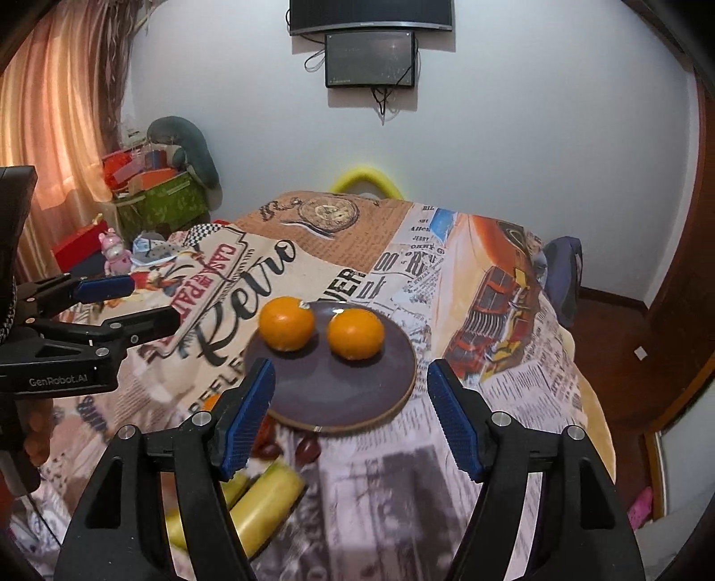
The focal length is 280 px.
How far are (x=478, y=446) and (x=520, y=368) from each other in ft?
0.96

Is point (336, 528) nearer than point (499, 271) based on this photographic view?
Yes

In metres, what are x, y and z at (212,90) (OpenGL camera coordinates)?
(-0.771, 1.156, -1.085)

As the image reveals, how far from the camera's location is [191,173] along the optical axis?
1.31m

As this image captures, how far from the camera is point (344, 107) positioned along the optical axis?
3.541ft

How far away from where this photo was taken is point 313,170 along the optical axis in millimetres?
1308

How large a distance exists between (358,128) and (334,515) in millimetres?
1361

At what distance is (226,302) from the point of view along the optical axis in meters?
0.38

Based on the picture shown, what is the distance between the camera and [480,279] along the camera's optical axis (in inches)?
16.34

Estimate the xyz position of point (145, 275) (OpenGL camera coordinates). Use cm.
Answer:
(-35.4, 3.6, -38.6)

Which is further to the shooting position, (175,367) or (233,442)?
(175,367)

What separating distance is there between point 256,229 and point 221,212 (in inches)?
49.83

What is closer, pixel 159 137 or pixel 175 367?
pixel 175 367

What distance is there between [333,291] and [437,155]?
3.418 ft

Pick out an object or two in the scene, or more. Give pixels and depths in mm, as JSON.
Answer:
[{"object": "retro newspaper-print cloth", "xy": [514, 380], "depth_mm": 277}, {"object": "dark round plate", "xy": [340, 393], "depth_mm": 281}]

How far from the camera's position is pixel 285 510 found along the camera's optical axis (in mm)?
167

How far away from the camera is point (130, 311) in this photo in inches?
13.42

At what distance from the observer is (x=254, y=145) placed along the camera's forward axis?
127.2cm
